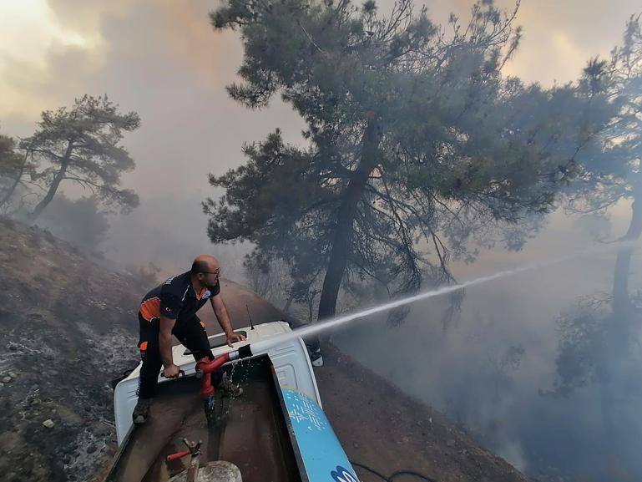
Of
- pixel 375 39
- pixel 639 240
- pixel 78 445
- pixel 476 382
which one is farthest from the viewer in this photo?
pixel 639 240

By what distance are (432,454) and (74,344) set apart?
8407 millimetres

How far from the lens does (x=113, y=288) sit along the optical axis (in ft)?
40.9

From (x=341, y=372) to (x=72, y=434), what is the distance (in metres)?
5.78

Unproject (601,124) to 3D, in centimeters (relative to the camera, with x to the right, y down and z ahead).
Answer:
(829, -343, 956)

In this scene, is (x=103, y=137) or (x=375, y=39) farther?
(x=103, y=137)

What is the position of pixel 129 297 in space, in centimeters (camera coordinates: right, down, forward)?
(-722, 214, 1224)

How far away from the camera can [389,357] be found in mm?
13904

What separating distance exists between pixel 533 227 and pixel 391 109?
42.0 feet

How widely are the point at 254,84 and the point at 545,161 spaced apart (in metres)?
6.75

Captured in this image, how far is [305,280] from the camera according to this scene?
10431 millimetres

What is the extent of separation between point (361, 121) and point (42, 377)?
8.35 metres

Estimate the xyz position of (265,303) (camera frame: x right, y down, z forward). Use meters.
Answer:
(-2.28, 2.55, 13.23)

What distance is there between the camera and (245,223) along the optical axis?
27.1ft

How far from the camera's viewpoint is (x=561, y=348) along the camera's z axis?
45.0 feet

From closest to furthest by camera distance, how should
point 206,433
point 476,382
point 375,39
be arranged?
point 206,433, point 375,39, point 476,382

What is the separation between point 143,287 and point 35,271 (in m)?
4.61

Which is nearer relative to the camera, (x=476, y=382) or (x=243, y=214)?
(x=243, y=214)

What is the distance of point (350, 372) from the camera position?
8.85 metres

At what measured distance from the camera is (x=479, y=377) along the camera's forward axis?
12.1m

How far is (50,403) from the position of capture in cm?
571

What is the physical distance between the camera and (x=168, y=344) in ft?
11.1

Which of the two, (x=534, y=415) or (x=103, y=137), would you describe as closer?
(x=534, y=415)
